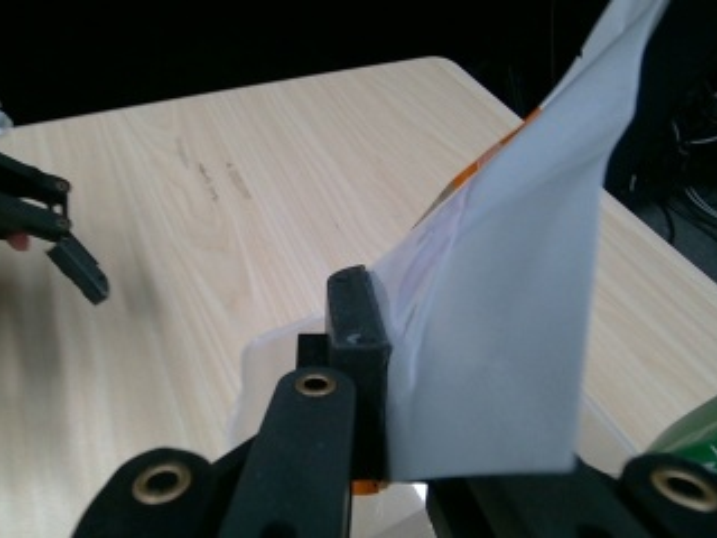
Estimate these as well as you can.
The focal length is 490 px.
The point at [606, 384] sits 335 millimeters from the camera.
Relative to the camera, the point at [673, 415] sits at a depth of 328 millimeters.
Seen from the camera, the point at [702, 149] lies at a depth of 1406 millimeters.
